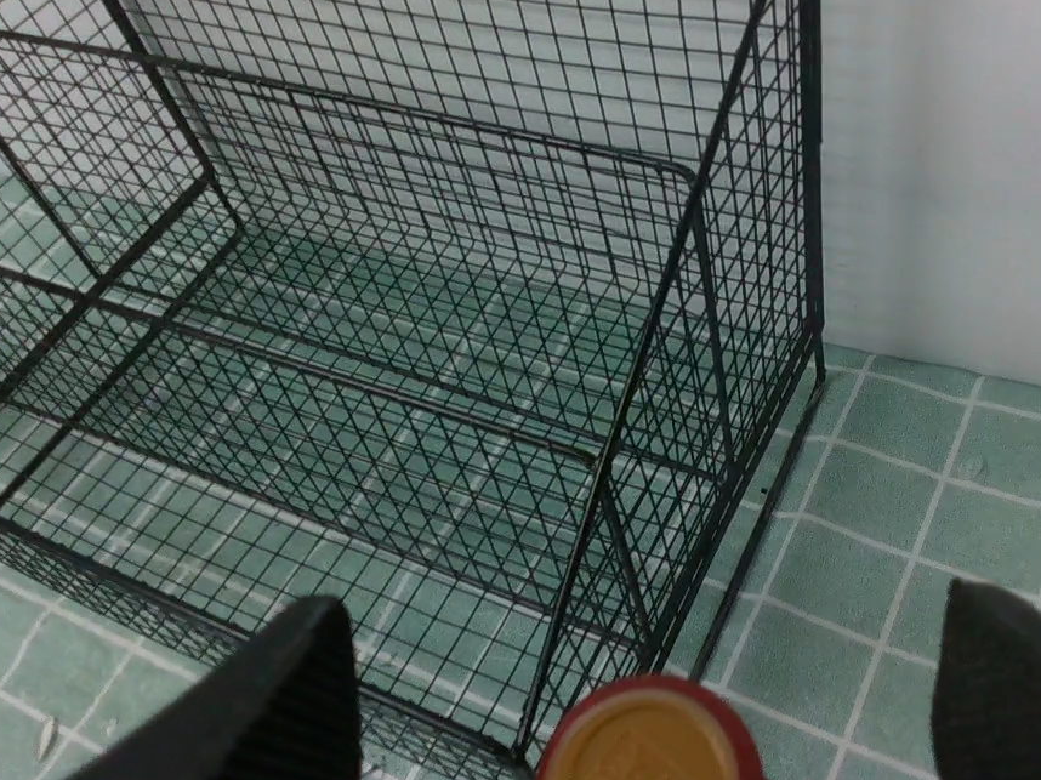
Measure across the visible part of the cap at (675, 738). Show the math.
Physical size ≈ 3.0 cm
Edge pixels: (551, 738), (751, 738)
Size in pixels = 751 - 551 = 200 px
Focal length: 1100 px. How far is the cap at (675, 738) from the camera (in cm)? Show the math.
Distance = focal length · physical size / size in pixels = 1100 · 3.0 / 200 = 16.5 cm
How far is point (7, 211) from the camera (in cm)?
72.6
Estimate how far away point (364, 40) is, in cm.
49.1
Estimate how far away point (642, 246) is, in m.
0.53
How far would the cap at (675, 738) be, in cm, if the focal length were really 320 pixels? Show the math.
Distance = focal length · physical size / size in pixels = 320 · 3.0 / 200 = 4.8 cm
